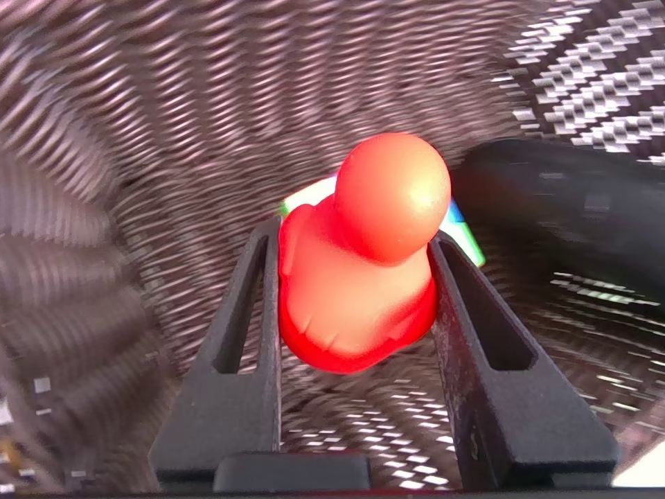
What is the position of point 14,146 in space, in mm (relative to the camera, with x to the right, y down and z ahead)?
(-97, -31, 132)

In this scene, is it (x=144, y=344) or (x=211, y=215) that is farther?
(x=211, y=215)

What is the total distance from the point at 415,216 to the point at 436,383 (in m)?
0.130

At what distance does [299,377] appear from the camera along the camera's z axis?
20.7 cm

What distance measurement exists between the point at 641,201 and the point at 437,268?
0.388 feet

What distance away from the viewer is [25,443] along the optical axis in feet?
0.320

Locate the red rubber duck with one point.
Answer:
(359, 256)

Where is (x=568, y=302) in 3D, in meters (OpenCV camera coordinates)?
(0.121, 0.027, 0.232)

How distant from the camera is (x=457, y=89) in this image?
25.8cm

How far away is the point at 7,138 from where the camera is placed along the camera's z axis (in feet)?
0.423

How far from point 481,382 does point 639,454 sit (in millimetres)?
115

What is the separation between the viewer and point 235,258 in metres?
0.209

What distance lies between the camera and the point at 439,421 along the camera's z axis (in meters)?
0.176

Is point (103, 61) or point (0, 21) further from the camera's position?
point (103, 61)

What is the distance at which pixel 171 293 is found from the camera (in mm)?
197

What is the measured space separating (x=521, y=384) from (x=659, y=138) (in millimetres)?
204

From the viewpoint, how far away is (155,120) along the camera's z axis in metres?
0.176

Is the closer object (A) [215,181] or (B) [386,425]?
(B) [386,425]
